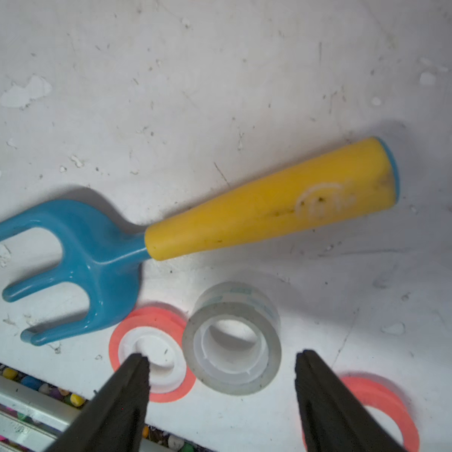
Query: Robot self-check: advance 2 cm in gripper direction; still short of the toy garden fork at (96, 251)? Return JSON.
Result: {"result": true}
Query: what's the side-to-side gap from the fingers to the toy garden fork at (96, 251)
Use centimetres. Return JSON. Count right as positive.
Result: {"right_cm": -6.1}
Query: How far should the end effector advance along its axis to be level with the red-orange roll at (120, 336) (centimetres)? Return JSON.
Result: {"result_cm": 3.7}
